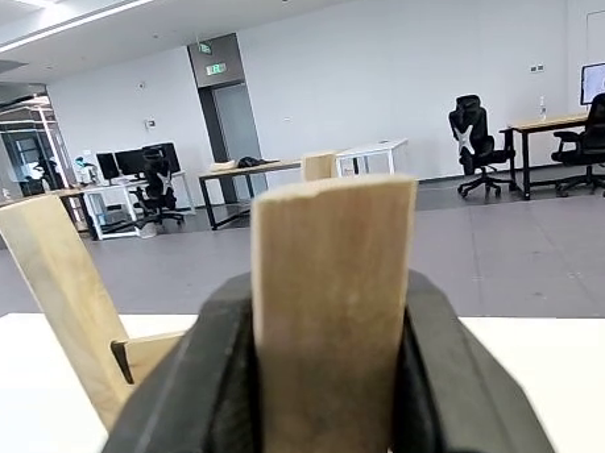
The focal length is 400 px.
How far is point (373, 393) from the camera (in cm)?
6.8
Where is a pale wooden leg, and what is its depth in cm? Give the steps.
Position in the image: (332, 237)
Opposite edges: (256, 345), (398, 345)
Apparent span = 398 - 256 = 142 px
Physical span ≈ 2.3 cm
Distance from the camera = focal length · physical span / apparent span = 400 · 2.3 / 142 = 6.5 cm
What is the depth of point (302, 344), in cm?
6.5
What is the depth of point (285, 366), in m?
0.066
